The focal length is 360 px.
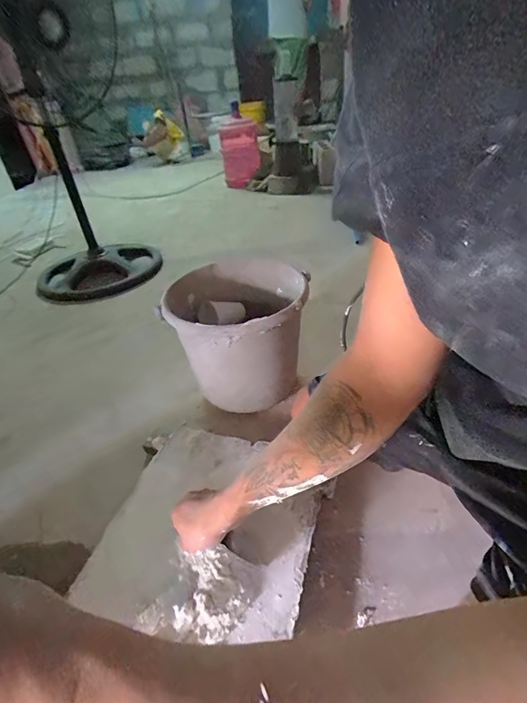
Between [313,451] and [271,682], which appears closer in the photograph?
[271,682]

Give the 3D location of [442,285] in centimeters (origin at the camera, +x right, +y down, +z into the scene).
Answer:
(6.6, -2.4, 13.3)

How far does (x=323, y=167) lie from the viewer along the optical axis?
2.31 meters

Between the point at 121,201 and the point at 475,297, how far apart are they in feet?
7.72

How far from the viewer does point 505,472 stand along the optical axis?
33.5cm

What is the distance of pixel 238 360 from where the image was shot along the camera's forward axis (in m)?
0.66

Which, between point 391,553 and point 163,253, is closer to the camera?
point 391,553

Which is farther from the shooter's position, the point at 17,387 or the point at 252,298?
the point at 17,387

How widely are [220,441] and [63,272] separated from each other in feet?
3.34

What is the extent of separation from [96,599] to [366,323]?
51.2 cm

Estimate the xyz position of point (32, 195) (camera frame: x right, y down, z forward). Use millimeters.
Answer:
(-1483, -997, 2311)

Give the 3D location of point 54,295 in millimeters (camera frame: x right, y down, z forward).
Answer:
(-726, -196, 1257)

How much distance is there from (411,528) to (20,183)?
2.80 meters

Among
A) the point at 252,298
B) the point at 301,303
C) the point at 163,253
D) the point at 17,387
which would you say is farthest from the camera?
the point at 163,253

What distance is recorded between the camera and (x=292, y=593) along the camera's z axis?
0.47 meters

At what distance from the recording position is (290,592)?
1.554 feet

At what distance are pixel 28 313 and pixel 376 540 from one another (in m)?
1.19

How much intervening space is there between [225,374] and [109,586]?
36.3 centimetres

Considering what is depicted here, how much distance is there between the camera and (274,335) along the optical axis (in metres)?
0.65

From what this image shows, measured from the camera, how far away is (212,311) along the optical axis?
2.593ft

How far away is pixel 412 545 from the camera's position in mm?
543

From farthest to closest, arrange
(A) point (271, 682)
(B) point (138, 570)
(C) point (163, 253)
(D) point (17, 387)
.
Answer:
1. (C) point (163, 253)
2. (D) point (17, 387)
3. (B) point (138, 570)
4. (A) point (271, 682)

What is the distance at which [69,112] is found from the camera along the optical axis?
166.4 cm
